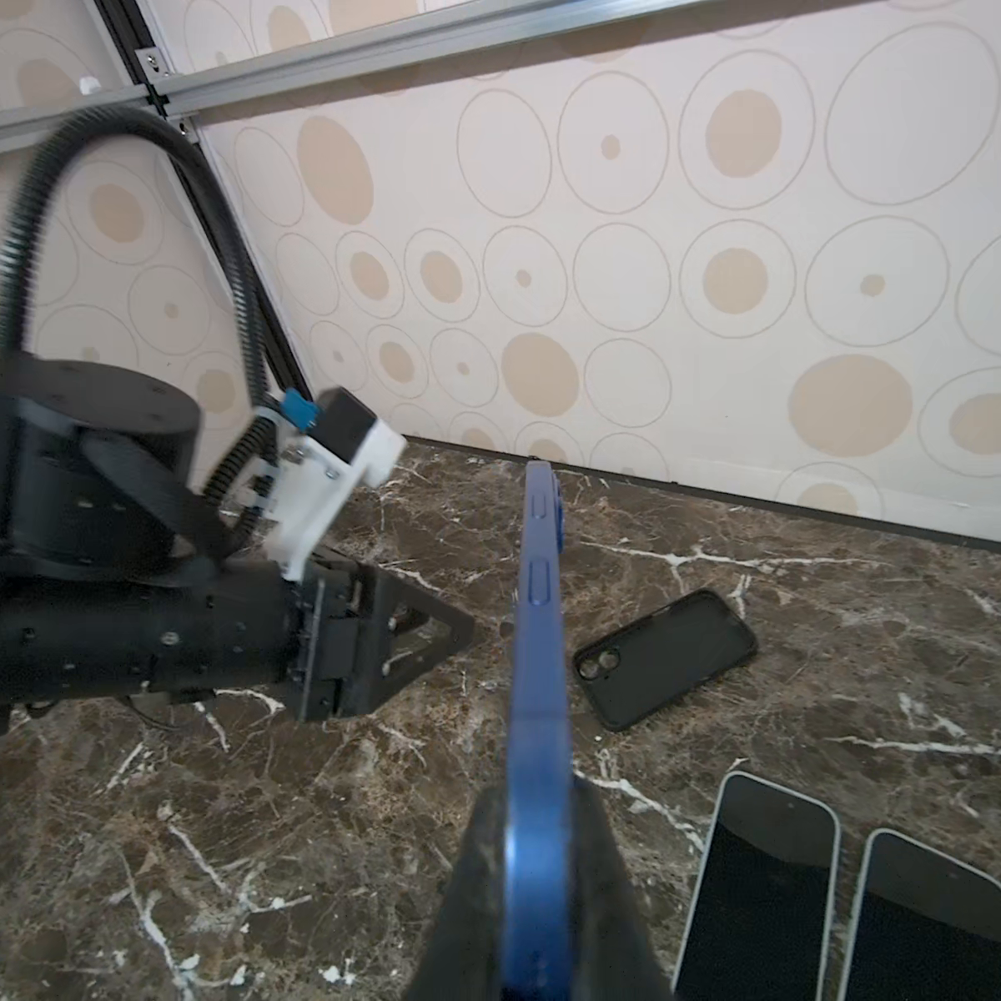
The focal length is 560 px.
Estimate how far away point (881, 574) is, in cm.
50.1
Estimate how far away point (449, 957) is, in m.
0.060
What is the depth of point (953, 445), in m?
0.507
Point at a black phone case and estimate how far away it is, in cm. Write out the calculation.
Pixel: (676, 648)
Edges: (587, 697), (736, 615)
Apparent size = √((736 − 587)² + (697 − 615)²) = 170 px
Physical size ≈ 14.6 cm
Distance = focal length × physical size ÷ apparent size = 560 × 14.6 ÷ 170 = 48.1 cm
